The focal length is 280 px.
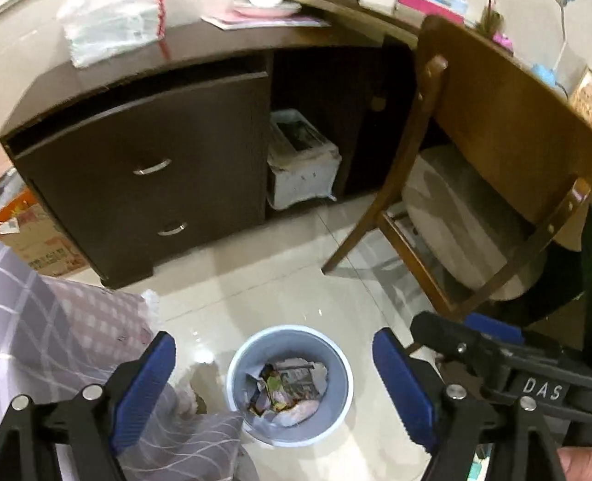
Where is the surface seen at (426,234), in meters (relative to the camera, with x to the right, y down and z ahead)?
(0.277, -0.015, 0.555)

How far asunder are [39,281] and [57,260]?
81.7 cm

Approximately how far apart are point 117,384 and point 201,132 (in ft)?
1.87

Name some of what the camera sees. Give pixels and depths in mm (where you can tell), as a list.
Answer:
- light blue round trash bin (335, 392): 556 mm
- wooden chair (468, 208): 585 mm
- white plastic bag (110, 10)

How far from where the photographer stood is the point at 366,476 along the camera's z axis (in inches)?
22.45

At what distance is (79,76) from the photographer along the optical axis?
0.39 metres

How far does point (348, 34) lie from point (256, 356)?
2.810ft

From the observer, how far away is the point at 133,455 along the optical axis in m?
0.11

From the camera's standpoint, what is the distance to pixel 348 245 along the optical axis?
78.9 centimetres

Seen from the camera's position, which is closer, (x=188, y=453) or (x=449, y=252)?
(x=188, y=453)

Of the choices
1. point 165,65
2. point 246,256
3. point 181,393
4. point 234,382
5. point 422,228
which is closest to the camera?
point 181,393

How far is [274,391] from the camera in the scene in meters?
0.64

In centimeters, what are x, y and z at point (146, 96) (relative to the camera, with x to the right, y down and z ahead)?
(-26.8, -27.0, 41.9)

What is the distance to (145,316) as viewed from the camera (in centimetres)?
39.9

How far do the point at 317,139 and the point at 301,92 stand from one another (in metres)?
0.21

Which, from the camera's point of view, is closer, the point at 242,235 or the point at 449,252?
the point at 449,252

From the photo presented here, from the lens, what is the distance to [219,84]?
1.534 ft

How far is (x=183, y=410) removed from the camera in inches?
12.62
